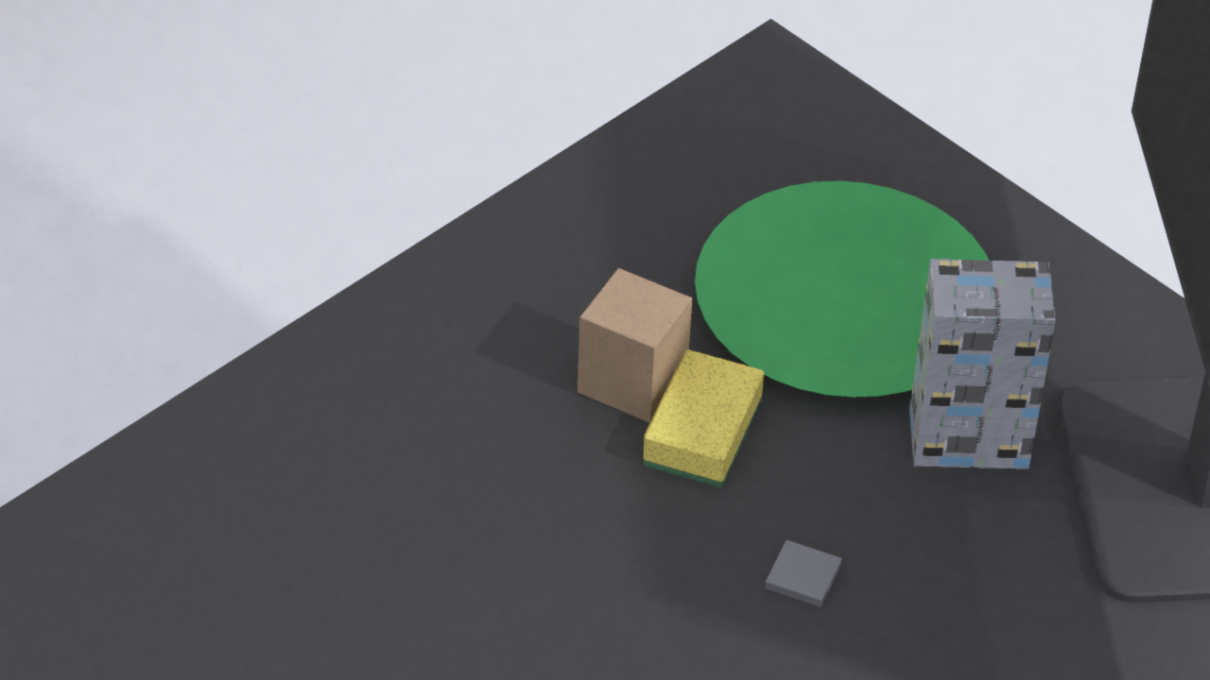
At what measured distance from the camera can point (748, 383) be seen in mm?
2567

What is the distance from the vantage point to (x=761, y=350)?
262.3cm

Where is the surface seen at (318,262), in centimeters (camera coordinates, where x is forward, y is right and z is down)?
(388.6, -34.1, -9.3)

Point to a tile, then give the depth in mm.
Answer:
[803, 573], 2471 mm

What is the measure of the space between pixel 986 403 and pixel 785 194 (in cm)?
32.2

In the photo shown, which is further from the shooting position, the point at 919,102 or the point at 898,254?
the point at 919,102

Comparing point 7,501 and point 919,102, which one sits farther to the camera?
point 919,102

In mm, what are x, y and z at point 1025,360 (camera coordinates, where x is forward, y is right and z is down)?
(2470, 317, 15)

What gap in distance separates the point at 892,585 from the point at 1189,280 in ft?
1.063

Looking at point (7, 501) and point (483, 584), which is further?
point (7, 501)

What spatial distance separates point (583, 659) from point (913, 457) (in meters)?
0.327

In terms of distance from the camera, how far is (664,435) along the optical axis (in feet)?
8.291

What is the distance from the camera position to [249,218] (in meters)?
3.934

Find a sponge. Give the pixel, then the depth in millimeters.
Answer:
[703,418], 2541 millimeters

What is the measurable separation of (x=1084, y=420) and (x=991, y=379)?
0.443 ft

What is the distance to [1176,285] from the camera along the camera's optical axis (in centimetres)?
389.7

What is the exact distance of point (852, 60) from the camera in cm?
416.0

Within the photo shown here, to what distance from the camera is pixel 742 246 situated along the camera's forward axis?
2.705m

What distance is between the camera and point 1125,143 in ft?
13.344
